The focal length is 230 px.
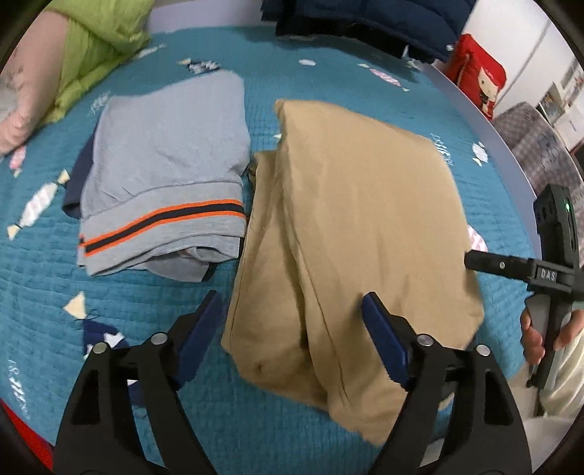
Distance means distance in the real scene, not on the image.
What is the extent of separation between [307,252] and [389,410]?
119 mm

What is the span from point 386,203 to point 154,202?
0.193 m

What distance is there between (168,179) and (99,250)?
9.8 cm

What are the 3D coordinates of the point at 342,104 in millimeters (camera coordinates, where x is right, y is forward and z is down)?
(93, 361, -243)

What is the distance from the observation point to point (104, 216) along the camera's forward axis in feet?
0.540

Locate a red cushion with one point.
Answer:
(478, 84)

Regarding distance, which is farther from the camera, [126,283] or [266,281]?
[126,283]

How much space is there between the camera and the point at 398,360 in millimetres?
65

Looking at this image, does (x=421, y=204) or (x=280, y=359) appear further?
(x=421, y=204)

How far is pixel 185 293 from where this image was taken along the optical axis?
18.0 centimetres

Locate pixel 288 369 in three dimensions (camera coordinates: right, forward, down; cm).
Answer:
(-0.2, 11.7, 8.1)

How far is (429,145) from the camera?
0.208 m

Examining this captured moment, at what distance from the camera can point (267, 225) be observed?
0.145 meters

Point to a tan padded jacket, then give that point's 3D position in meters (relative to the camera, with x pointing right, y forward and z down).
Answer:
[350,227], at (0.036, 0.135, -0.005)

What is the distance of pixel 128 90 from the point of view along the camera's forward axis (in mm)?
300

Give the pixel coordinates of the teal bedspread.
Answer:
[43,292]

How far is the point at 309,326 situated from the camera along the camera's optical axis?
0.380ft

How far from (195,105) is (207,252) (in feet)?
0.635

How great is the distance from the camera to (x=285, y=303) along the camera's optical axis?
0.124 m
